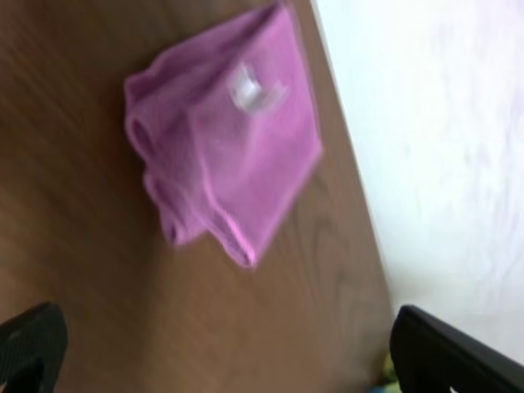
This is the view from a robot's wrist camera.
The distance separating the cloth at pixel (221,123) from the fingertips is 142 millimeters.
